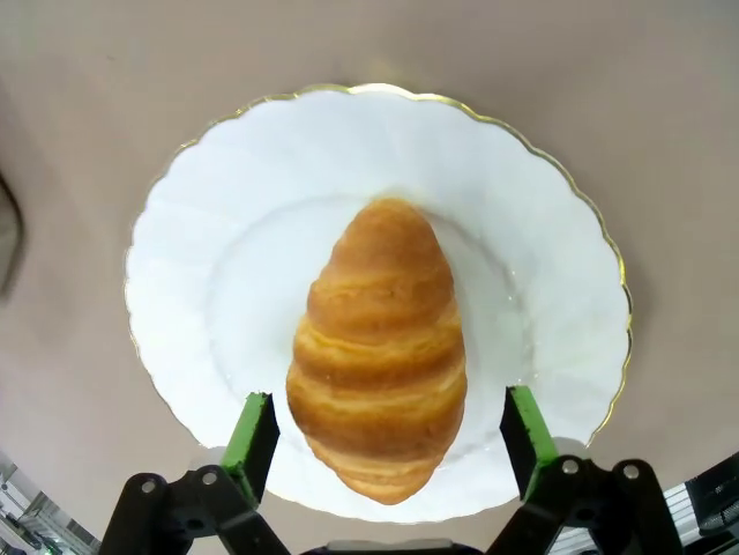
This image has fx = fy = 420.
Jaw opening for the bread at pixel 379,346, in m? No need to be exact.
0.06
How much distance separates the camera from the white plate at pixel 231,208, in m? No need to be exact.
0.15
